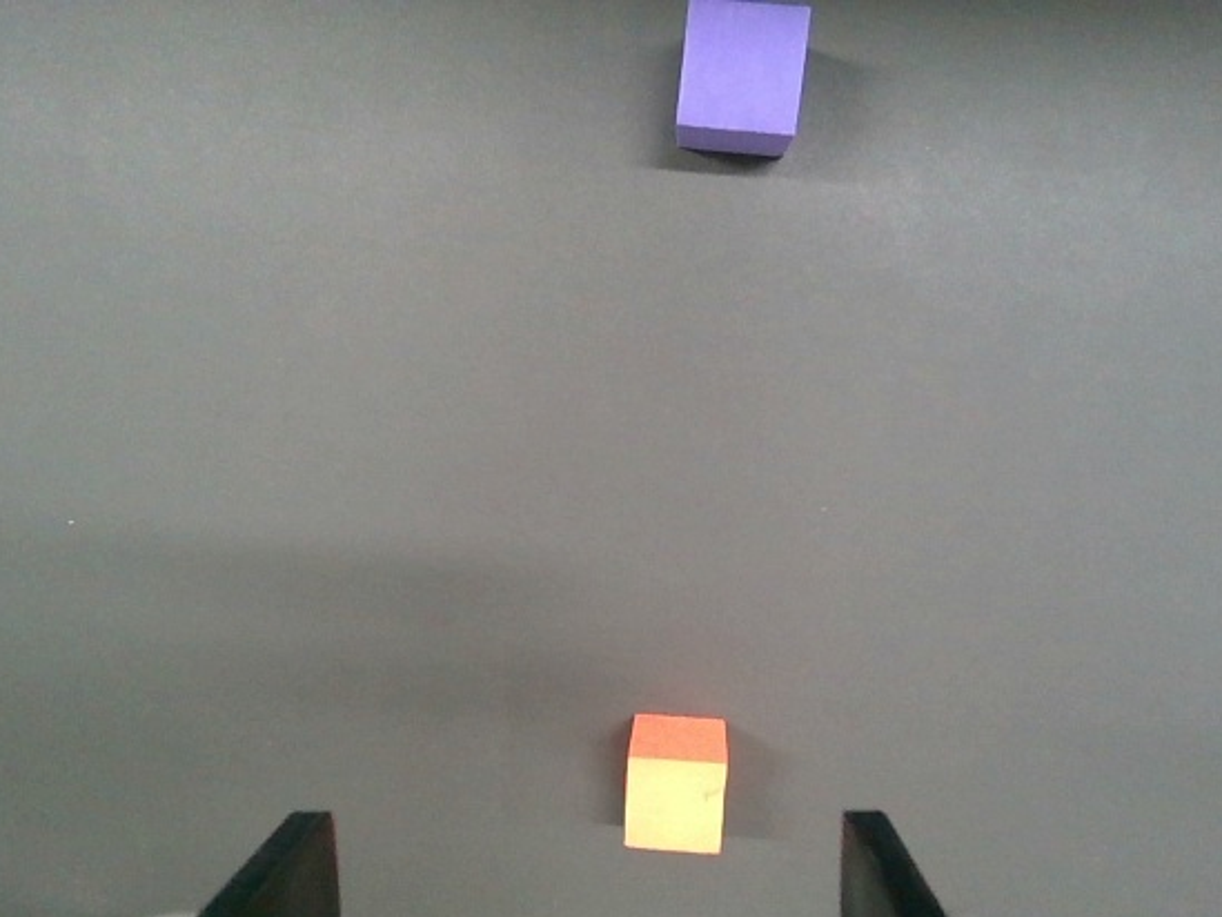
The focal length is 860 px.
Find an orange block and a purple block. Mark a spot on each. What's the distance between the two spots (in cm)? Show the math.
Orange block: at (677, 784), depth ≈ 52.2 cm
Purple block: at (744, 79), depth ≈ 43.4 cm
Offset in the image plane ≈ 38.3 cm
Depth offset = 52.2 - 43.4 = 8.8 cm
Total distance = √(offset in the image plane² + depth offset²) = √(38.3² + 8.8²) = 39.3 cm
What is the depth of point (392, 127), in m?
0.504
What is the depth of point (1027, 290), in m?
0.499
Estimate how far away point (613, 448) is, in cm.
53.7
